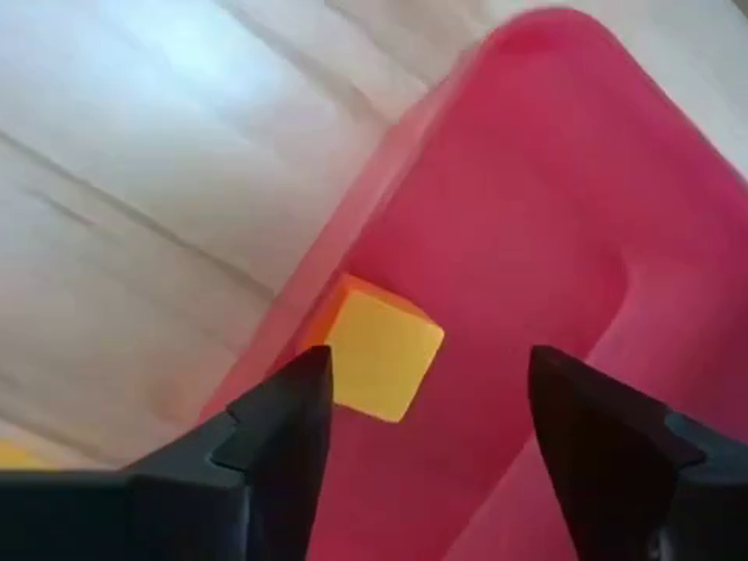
Do we move right or left to line up with the yellow block seen at [377, 368]?
1) right 2) left
2
Work out how far the yellow block seen at [377, 368] is from the camera's viewpoint.
1) 24 centimetres 2) 14 centimetres 3) 71 centimetres 4) 41 centimetres
2
